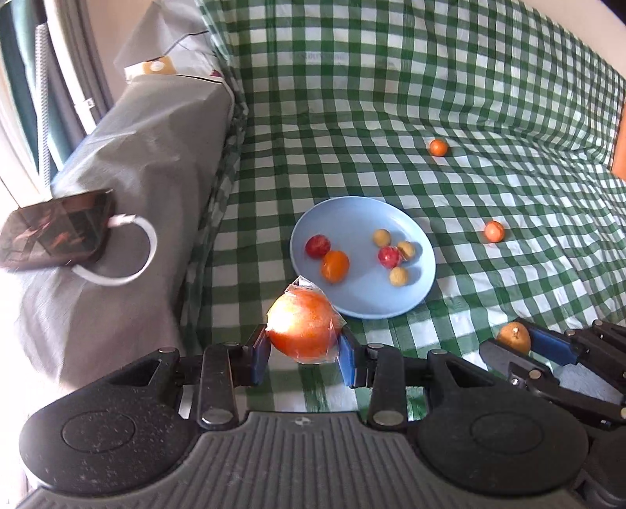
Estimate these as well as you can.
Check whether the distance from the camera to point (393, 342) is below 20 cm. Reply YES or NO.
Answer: NO.
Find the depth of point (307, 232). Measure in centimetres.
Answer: 39.9 cm.
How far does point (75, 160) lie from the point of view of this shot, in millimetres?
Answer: 260 mm.
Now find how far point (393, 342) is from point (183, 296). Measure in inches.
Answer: 10.3 in.
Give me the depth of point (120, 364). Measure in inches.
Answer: 7.4 in.
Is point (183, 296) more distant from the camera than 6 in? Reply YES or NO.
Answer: YES.
